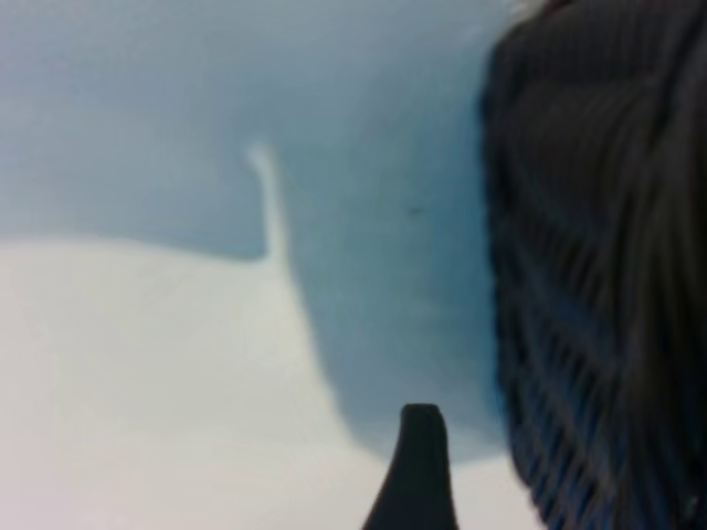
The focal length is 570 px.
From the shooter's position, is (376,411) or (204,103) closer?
(204,103)

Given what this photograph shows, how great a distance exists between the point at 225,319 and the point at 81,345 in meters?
0.04

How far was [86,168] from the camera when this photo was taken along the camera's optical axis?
124 mm

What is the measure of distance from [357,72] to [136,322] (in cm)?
8.2

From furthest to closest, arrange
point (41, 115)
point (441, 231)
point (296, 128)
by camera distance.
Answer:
point (441, 231) > point (296, 128) > point (41, 115)

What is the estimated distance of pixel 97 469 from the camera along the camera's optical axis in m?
0.15

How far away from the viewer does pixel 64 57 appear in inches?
4.51

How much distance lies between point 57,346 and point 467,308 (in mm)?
116

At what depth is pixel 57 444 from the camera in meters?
0.15

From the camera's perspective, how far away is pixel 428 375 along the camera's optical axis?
0.614 feet

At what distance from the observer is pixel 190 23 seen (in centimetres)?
12.1

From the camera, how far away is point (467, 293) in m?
0.18

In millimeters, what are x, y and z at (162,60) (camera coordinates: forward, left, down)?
(122, 42, -40)

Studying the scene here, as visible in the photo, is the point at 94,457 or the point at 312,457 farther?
the point at 312,457

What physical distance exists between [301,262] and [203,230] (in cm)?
2.7

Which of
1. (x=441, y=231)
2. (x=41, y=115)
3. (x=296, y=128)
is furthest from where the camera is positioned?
(x=441, y=231)

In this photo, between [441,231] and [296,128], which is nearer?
[296,128]

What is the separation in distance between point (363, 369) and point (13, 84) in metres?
0.12

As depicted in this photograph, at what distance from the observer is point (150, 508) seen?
0.17 m

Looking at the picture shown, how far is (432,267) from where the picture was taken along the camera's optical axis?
171 millimetres

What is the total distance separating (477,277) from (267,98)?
0.283ft

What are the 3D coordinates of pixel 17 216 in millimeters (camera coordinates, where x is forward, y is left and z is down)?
(123, 73, -7)

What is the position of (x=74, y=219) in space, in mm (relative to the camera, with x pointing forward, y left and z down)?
(127, 63, -7)
